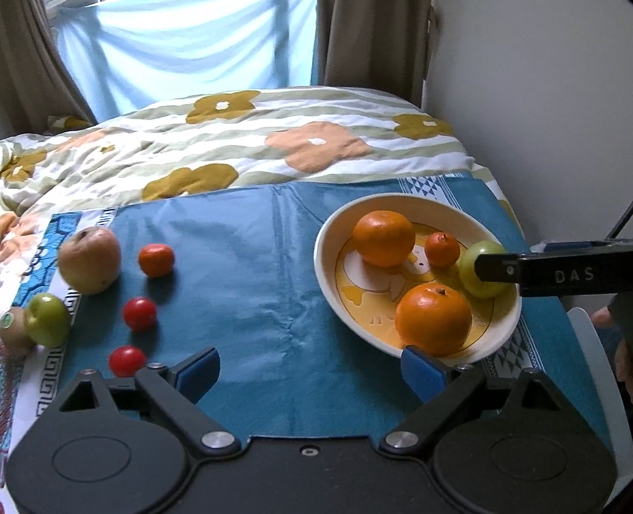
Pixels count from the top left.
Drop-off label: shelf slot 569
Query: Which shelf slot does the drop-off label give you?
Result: The label gives shelf slot 569.
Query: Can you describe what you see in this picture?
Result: A black gripper with blue fingertip pads faces a blue cloth holding assorted fruit and a bowl of oranges, with a floral quilt and a curtained window behind.
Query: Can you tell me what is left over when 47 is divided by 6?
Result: The remainder is 5.
Query: Is the wall located at x=544, y=95 less than 1400 mm away from where the picture was taken? Yes or no?
Result: yes
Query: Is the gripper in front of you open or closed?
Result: The gripper is open, with its two fingers spread apart.
Query: How far does the camera sit from the cream bowl located at x=327, y=257? Give it in millimetres.
Result: Somewhere near 281 mm.
Query: How far does the small tangerine located at x=442, y=249 lie from the point of view of this shot? Give it in millimetres.
Result: Roughly 283 mm.
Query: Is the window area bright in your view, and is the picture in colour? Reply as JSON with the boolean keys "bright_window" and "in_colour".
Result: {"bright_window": true, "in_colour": true}
Query: From this vantage point, how far off is the blue cloth located at x=240, y=274? Give it in millimetres.
Result: That's 292 mm.
